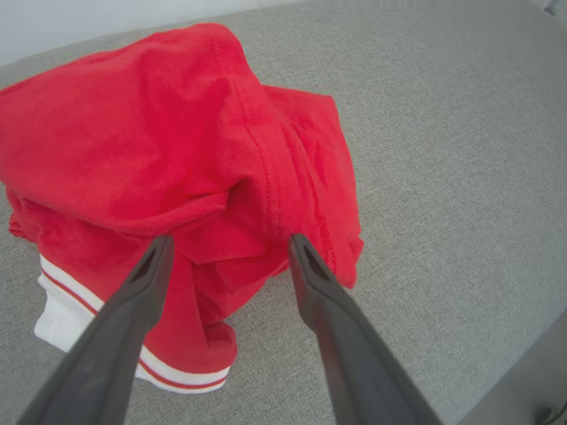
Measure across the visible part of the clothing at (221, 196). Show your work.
Real span: about 17.8 cm
Edge pixels: (41, 262), (348, 151)
Apparent span = sqrt((348 - 41)^2 + (262 - 151)^2) = 326 px
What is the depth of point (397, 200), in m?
0.247
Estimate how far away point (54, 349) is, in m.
0.183
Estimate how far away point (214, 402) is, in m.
0.177
